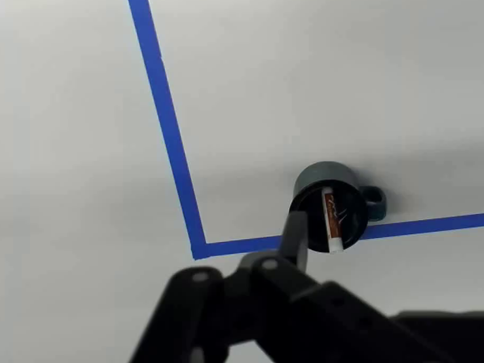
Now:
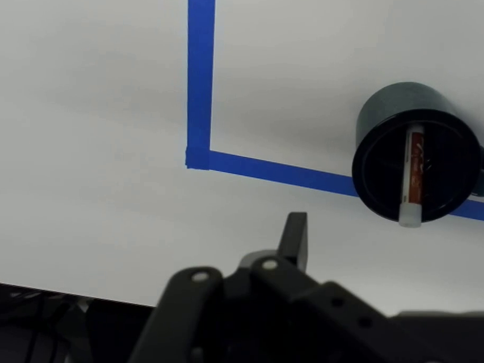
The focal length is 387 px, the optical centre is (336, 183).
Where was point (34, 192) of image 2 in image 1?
[97, 309]
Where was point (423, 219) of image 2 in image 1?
[344, 246]
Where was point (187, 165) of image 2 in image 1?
[194, 258]
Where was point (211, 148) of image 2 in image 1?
[207, 241]
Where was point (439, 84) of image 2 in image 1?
[336, 158]
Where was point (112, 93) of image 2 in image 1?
[135, 226]
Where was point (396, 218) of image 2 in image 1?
[327, 250]
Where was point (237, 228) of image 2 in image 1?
hidden
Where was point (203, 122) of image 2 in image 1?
[197, 227]
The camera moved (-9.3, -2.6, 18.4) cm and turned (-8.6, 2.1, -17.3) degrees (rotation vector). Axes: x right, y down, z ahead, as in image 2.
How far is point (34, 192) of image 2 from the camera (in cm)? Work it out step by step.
Same point in image 1: (97, 309)
Lens distortion: small
Corrected for the turn = (97, 309) rotated by (8.6, -2.1, 17.3) degrees = (65, 173)
Shift in x = 65 - 34 = 31 px
Pixels from centre = 65 - 336 = -271 px
Depth = (focal length * move right - pixels from centre * move ahead) / shift = (387 * (-9.3) - (-271) * 18.4) / 31 = (-3599.1 - (-4986.4)) / 31 = 1387.3 / 31 = 44.8 cm
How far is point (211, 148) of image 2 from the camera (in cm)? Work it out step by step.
Same point in image 1: (207, 241)
Lens distortion: small
Corrected for the turn = (207, 241) rotated by (8.6, -2.1, 17.3) degrees = (189, 140)
Shift in x = 189 - 211 = -22 px
Pixels from centre = 189 - 336 = -147 px
Depth = (focal length * move right - pixels from centre * move ahead) / shift = (387 * (-9.3) - (-147) * 18.4) / (-22) = (-3599.1 - (-2704.8)) / (-22) = -894.3 / (-22) = 40.6 cm
